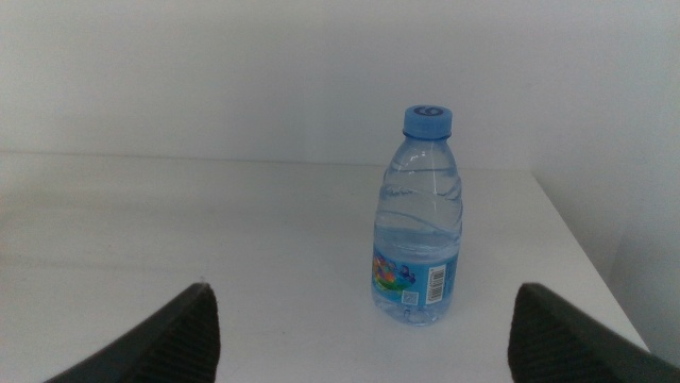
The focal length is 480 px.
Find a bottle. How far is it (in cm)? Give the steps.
Location: (420, 223)
Edge pixels: (412, 323), (426, 106)
Apparent size = sqrt((426 - 412)^2 + (323 - 106)^2) = 217 px
Physical size: about 16.7 cm
Distance from the camera = focal length * physical size / apparent size = 480 * 16.7 / 217 = 36.9 cm
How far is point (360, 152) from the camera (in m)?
0.65
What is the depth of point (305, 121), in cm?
63.0
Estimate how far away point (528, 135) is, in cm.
61.7
